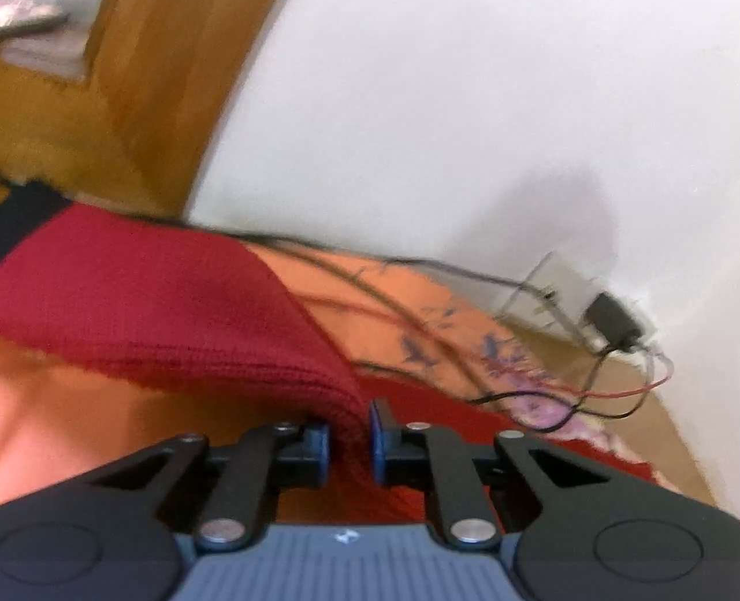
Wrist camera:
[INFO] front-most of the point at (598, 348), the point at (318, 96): the point at (318, 96)
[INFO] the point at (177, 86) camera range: 22 cm
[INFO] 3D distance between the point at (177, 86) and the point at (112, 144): 6 cm
